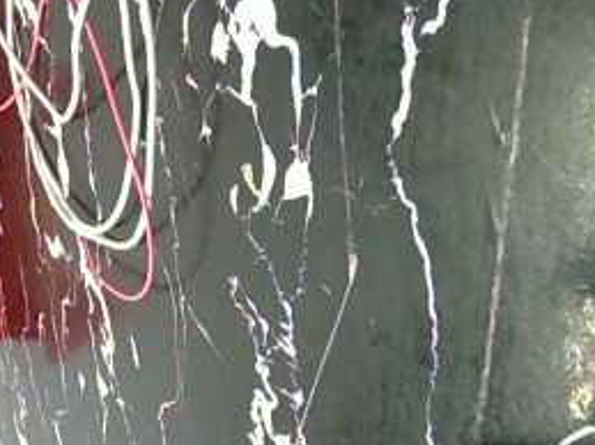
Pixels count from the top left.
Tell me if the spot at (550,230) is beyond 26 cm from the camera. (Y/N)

N

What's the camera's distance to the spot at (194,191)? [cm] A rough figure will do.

21 cm

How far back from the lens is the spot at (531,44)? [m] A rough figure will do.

0.12 m

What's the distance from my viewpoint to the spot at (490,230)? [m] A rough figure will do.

0.13 m

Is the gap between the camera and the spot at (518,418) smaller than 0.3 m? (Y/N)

Y

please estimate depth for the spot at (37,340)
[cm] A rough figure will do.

35 cm

